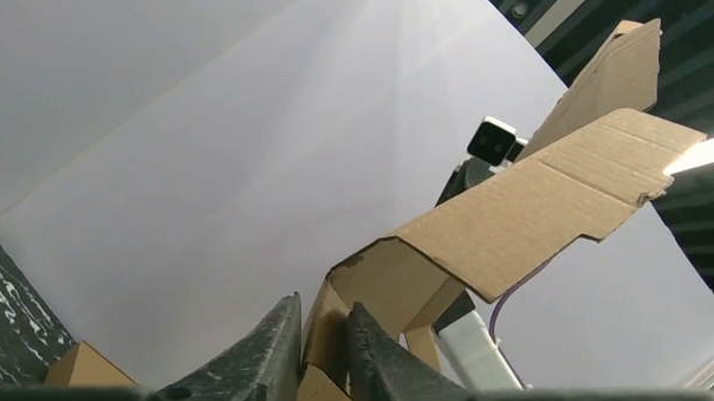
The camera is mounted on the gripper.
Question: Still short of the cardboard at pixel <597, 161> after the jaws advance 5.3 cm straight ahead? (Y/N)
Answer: N.

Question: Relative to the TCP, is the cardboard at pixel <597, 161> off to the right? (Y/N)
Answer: Y.

